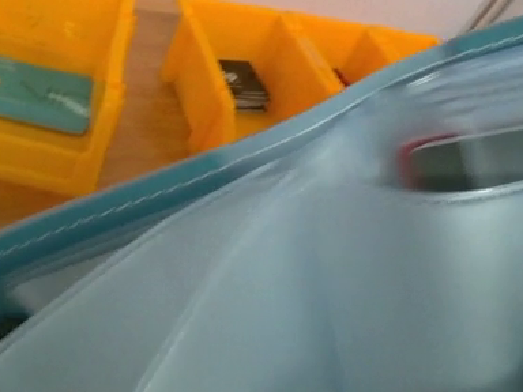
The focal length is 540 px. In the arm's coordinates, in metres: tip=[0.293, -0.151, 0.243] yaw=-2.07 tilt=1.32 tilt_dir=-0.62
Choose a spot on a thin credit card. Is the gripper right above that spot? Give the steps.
Thin credit card: pixel (12, 90)
Spot straight below the gripper: (295, 353)
Gap right in the picture ≈ -0.138 m
Gap up in the picture ≈ 0.293 m
Picture right, in the arm's axes = (cos(yaw), sin(yaw)) = (cos(-2.07), sin(-2.07)) = (-0.479, -0.878)
Picture up, in the arm's axes = (-sin(yaw), cos(yaw)) = (0.878, -0.479)
Move = gap right · picture right + gap up · picture up = -0.138 · (-0.479, -0.878) + 0.293 · (0.878, -0.479) = (0.323, -0.019) m
New position = tip + move = (0.293, -0.151) + (0.323, -0.019) = (0.616, -0.170) m
Length of the move = √(0.323² + (-0.019)²) = 0.324 m
Lined up (within 0.02 m)? 0.324 ≥ 0.02, so no
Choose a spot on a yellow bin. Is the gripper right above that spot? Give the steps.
Yellow bin: pixel (12, 6)
Spot straight below the gripper: (295, 353)
Gap right in the picture ≈ -0.165 m
Gap up in the picture ≈ 0.350 m
Picture right, in the arm's axes = (cos(yaw), sin(yaw)) = (cos(-2.07), sin(-2.07)) = (-0.479, -0.878)
Picture up, in the arm's axes = (-sin(yaw), cos(yaw)) = (0.878, -0.479)
Move = gap right · picture right + gap up · picture up = -0.165 · (-0.479, -0.878) + 0.350 · (0.878, -0.479) = (0.386, -0.023) m
New position = tip + move = (0.293, -0.151) + (0.386, -0.023) = (0.679, -0.174) m
Length of the move = √(0.386² + (-0.023)²) = 0.387 m
Lined up (within 0.02 m)? 0.387 ≥ 0.02, so no
